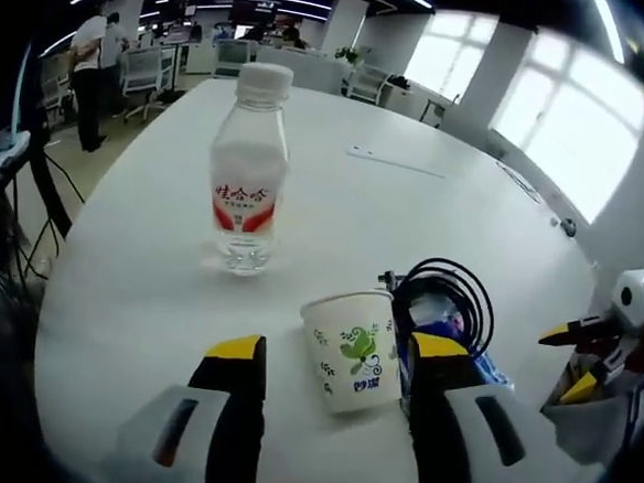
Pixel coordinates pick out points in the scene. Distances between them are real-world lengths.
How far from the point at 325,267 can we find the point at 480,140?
6.408 feet

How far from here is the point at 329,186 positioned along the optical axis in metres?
0.35

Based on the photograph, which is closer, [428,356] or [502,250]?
[428,356]

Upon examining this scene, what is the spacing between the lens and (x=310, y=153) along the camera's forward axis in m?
0.41

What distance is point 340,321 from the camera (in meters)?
0.15

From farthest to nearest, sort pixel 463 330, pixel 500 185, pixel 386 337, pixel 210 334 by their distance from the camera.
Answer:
1. pixel 500 185
2. pixel 463 330
3. pixel 210 334
4. pixel 386 337

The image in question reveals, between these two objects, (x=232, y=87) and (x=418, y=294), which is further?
(x=232, y=87)

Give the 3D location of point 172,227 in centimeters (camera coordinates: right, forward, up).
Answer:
(-16.7, 22.1, 1.4)

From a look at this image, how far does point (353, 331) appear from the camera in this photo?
0.462 ft

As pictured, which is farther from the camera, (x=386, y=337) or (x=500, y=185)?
(x=500, y=185)

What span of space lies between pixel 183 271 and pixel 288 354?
12.4 centimetres

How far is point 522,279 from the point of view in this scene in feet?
1.11

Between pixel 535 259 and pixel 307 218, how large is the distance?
60.3 cm

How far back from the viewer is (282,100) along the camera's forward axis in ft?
0.39

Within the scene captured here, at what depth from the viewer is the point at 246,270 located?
20.8 centimetres

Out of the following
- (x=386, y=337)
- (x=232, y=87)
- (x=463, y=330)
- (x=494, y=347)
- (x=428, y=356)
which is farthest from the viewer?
(x=232, y=87)

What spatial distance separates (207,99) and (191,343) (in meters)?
0.64

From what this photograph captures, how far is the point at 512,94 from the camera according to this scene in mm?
1636

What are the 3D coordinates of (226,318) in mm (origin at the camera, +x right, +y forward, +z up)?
(-82, 179, -65)

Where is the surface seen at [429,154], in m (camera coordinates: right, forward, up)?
(0.338, 0.646, 0.275)

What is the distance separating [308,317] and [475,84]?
11.421 feet

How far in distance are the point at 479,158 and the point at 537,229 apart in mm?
564

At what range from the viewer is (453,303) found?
0.693ft
